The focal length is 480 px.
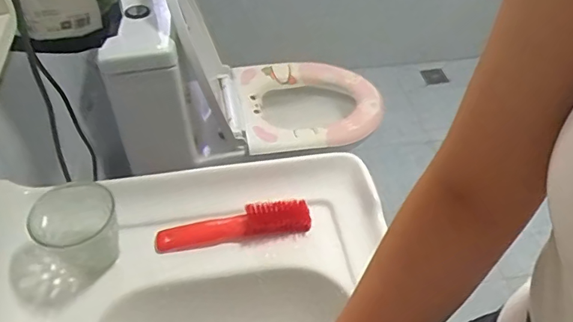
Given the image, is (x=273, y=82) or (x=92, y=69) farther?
(x=273, y=82)

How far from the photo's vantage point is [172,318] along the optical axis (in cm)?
57.7

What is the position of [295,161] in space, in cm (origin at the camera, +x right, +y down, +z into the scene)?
(1.2, 0.1, 64.4)

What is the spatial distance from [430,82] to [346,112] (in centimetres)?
78.8

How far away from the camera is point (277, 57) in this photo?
1.968 meters

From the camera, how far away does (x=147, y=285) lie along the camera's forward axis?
563 mm

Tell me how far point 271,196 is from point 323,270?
118mm

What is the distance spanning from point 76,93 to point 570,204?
118.4 cm

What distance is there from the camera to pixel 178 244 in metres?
0.594

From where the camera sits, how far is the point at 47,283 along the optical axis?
21.89 inches

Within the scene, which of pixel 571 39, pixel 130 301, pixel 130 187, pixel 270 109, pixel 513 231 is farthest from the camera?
pixel 270 109

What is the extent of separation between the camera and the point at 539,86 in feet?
0.939

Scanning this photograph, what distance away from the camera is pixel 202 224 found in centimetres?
60.5

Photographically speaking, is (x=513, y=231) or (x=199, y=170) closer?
(x=513, y=231)

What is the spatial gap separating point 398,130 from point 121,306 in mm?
1433

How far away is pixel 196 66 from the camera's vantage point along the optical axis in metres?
1.311

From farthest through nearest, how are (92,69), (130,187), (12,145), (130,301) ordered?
(92,69), (12,145), (130,187), (130,301)

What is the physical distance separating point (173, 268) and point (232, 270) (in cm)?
7.0

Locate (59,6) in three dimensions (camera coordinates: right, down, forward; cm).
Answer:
(-28.2, -19.2, 59.9)

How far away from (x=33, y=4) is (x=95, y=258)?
31.7 cm

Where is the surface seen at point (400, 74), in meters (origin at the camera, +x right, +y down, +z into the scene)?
(0.515, -0.390, 2.168)

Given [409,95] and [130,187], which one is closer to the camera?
[130,187]

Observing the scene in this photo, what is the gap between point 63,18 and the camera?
1.997 feet
